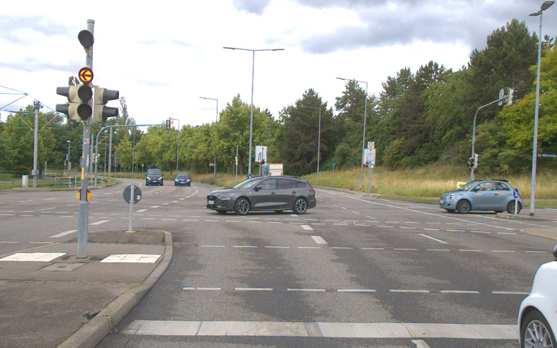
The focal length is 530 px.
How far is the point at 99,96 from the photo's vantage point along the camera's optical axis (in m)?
9.04

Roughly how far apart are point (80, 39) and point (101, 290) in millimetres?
4178

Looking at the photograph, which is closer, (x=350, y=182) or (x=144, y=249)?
(x=144, y=249)

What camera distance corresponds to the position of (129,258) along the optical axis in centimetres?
920

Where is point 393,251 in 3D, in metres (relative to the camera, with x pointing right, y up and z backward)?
(2.33, -1.50, -10.88)

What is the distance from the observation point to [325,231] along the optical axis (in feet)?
47.8

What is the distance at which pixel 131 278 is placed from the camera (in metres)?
7.51

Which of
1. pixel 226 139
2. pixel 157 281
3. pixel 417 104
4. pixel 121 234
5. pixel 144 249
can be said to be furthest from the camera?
pixel 417 104

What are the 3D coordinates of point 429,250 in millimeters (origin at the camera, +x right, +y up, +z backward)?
(3132, -1517, -11106)

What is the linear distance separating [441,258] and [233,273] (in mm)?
4210

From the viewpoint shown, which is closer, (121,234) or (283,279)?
(283,279)

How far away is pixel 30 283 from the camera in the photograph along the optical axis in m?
7.06

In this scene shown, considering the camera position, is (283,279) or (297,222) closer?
(283,279)

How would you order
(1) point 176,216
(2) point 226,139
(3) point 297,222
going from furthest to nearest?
(2) point 226,139, (1) point 176,216, (3) point 297,222

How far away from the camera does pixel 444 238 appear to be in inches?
533

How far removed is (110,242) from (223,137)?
51681 millimetres

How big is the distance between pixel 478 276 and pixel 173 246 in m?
5.90

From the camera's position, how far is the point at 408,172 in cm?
6712

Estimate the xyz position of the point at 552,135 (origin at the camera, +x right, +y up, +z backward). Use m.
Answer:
(24.24, 3.29, -47.31)

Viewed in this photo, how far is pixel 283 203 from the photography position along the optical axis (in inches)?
829

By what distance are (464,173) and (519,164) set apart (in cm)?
533

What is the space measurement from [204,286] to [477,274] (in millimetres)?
4339

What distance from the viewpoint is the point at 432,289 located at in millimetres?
7377
